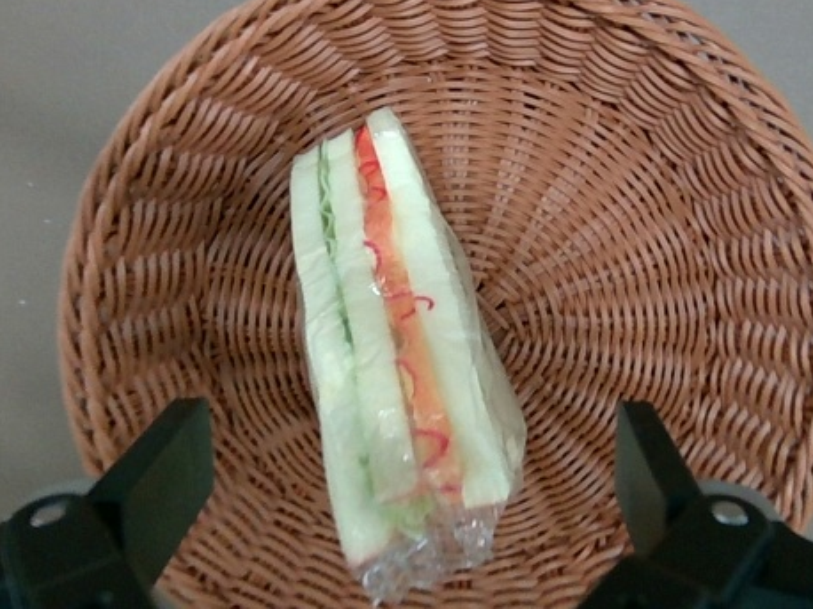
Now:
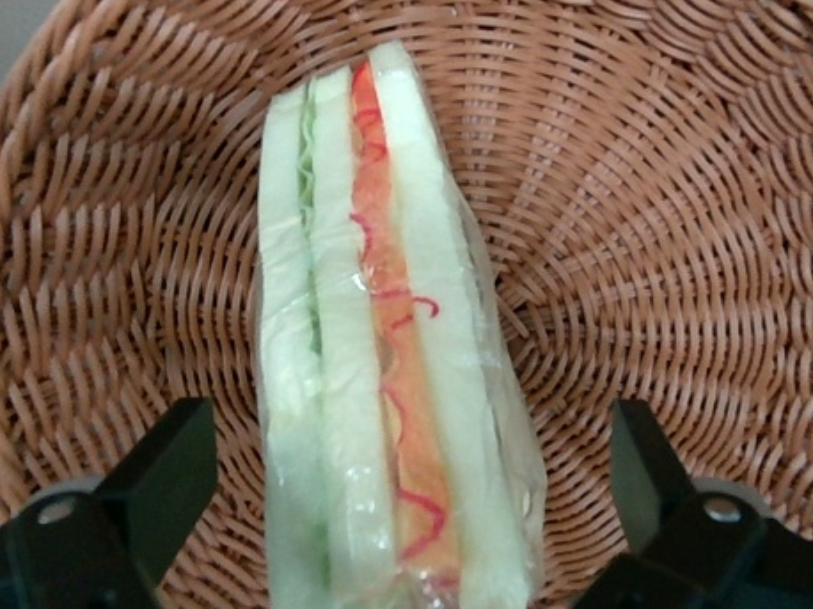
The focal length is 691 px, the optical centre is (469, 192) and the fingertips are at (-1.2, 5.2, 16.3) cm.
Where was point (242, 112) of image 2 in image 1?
[269, 170]
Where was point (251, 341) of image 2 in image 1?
[290, 348]
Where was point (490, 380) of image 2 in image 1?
[473, 349]
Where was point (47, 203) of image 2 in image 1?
[127, 253]
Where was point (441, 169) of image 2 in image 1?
[428, 203]
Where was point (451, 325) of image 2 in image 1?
[444, 313]
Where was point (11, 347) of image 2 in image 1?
[107, 367]
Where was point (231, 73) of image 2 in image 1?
[259, 141]
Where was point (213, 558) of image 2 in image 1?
[271, 530]
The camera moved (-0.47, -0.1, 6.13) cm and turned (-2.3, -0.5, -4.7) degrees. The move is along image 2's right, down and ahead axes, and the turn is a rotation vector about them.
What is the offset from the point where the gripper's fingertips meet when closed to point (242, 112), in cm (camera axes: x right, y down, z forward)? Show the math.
Same point in image 1: (269, 170)
Lens distortion: small
Corrected for the turn = (269, 170) rotated by (2.3, 0.5, 4.7) degrees = (279, 126)
Disparity in x = 279 − 242 = 37 px
Pixels from centre = 279 − 469 = -190 px
Depth = (focal length × move right − pixels from centre × move ahead) ÷ disparity = (691 × (-0.47) − (-190) × 6.13) ÷ 37 = (-324.77 − (-1164.7)) ÷ 37 = 839.93 ÷ 37 = 22.7 cm
Right of the camera = (x − centre x) × depth ÷ focal length = (242 − 469) × 22.7 ÷ 691 = -7.5 cm
Down from the camera = (y − centre y) × depth ÷ focal length = (112 − 192) × 22.7 ÷ 691 = -2.6 cm
Offset = (right, down, depth) − fingertips = (-7.5, -2.6, 22.7) − (-1.2, 5.2, 16.3) = (-6.3, -7.8, 6.4) cm
Would the fingertips close on that exact spot? no
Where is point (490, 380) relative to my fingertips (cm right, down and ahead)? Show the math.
Same point in image 1: (473, 349)
Lens distortion: small
Corrected for the turn = (473, 349) rotated by (2.3, 0.5, 4.7) degrees = (467, 320)
Disparity in y = 320 − 380 = -60 px
Pixels from centre = 320 − 192 = 128 px
Depth = (focal length × move down − pixels from centre × move ahead) ÷ disparity = (691 × (-0.1) − 128 × 6.13) ÷ (-60) = (-69.1 − 784.64) ÷ (-60) = -853.74 ÷ (-60) = 14.2 cm
Right of the camera = (x − centre x) × depth ÷ focal length = (490 − 469) × 14.2 ÷ 691 = 0.4 cm
Down from the camera = (y − centre y) × depth ÷ focal length = (380 − 192) × 14.2 ÷ 691 = 3.9 cm
Offset = (right, down, depth) − fingertips = (0.4, 3.9, 14.2) − (-1.2, 5.2, 16.3) = (1.6, -1.3, -2.1) cm
Would the fingertips close on that exact spot? maybe
